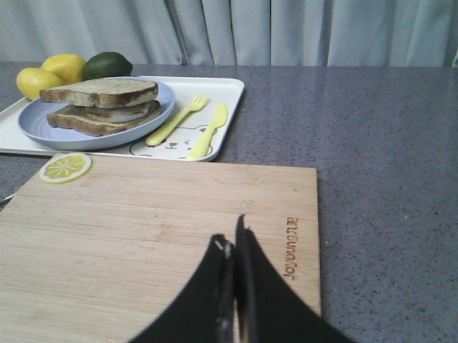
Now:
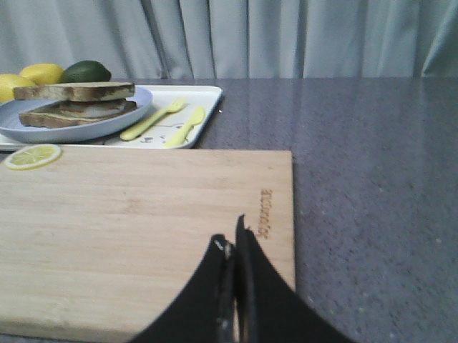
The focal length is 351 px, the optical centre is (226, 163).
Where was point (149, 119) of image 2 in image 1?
[173, 120]
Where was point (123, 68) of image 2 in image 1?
[143, 52]
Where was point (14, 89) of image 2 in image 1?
[40, 91]
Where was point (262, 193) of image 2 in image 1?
[288, 222]
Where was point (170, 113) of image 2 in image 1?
[193, 112]
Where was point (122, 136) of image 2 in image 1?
[148, 142]
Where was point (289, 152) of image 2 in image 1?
[314, 169]
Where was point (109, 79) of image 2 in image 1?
[130, 72]
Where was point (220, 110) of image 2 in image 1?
[242, 108]
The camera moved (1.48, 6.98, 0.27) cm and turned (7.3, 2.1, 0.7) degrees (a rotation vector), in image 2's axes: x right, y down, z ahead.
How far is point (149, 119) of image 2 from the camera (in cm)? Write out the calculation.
Match in image 1: (173, 120)
Lens distortion: small
Corrected for the turn = (173, 120) rotated by (-7.3, -2.1, -0.7) degrees = (160, 166)
Disparity in y = 166 - 119 = 47 px
Pixels from centre = 166 - 163 = 3 px
Depth = (focal length * move down - pixels from centre * move ahead) / disparity = (351 * 6.98 - 3 * 0.27) / 47 = (2449.98 - 0.81) / 47 = 2449.17 / 47 = 52.1 cm
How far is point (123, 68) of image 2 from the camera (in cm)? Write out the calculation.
Match in image 1: (143, 52)
Lens distortion: small
Corrected for the turn = (143, 52) rotated by (-7.3, -2.1, -0.7) degrees = (131, 100)
Disparity in y = 100 - 68 = 32 px
Pixels from centre = 100 - 163 = -63 px
Depth = (focal length * move down - pixels from centre * move ahead) / disparity = (351 * 6.98 - (-63) * 0.27) / 32 = (2449.98 - (-17.01)) / 32 = 2466.99 / 32 = 77.1 cm
